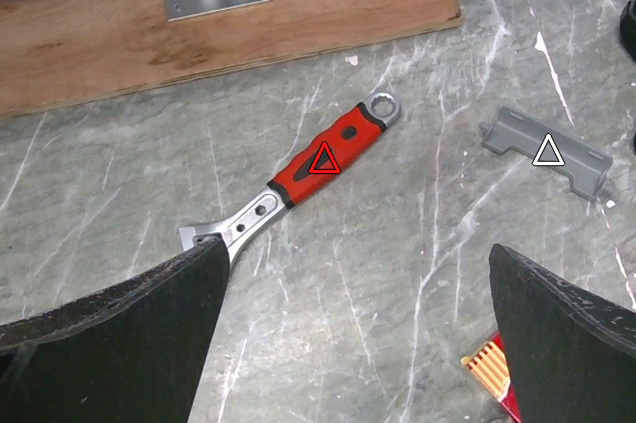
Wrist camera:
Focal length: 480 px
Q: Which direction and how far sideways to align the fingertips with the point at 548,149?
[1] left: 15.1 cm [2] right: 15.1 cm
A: 2
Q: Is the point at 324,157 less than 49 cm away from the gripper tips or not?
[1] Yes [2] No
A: 1
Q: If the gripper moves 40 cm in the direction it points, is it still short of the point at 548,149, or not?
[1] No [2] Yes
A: 1
